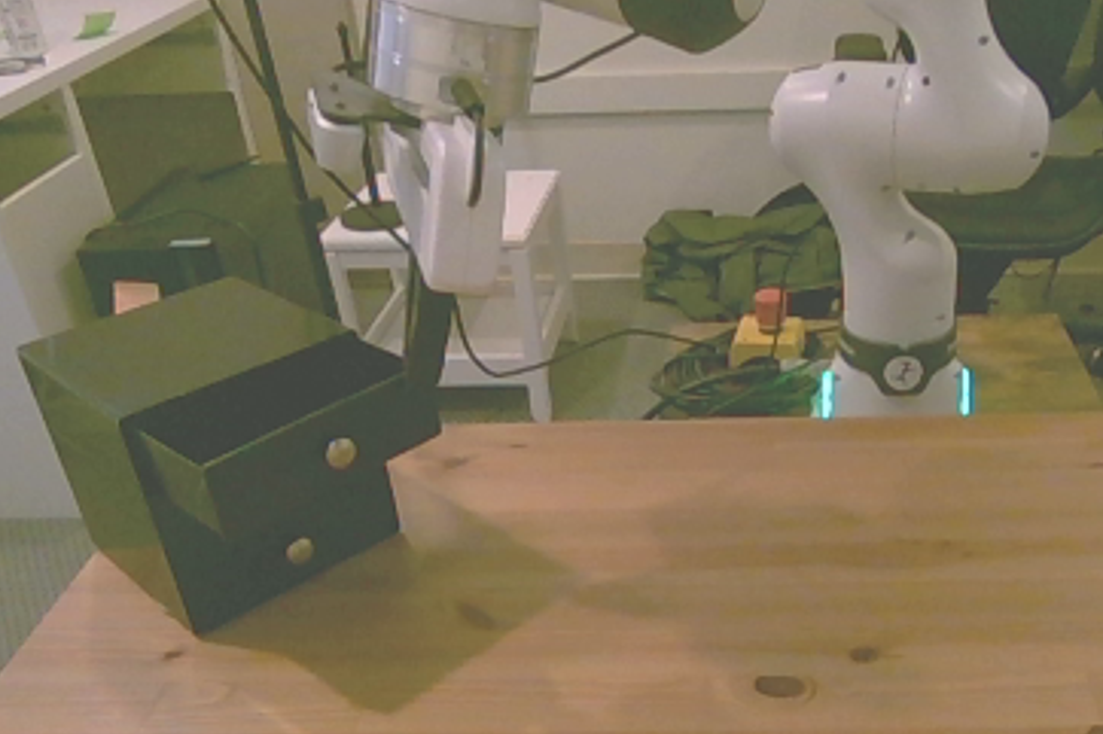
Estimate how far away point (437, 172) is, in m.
0.580
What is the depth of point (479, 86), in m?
0.613
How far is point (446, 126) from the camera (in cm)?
59.0
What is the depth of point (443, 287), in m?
0.684
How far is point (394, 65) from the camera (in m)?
0.608
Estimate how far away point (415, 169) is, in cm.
64.2
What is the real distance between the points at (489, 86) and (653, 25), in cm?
9.8
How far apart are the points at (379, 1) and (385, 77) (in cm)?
3.7
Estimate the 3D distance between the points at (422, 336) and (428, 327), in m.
0.007
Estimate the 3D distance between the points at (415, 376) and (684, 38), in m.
0.252
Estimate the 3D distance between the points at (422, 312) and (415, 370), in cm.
4.0
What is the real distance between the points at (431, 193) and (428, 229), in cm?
1.8
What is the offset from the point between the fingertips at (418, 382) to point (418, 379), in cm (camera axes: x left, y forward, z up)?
-0.3, -1.0, 0.1
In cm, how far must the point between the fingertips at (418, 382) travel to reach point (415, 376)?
1.2
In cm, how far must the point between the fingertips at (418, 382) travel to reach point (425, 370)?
1.6
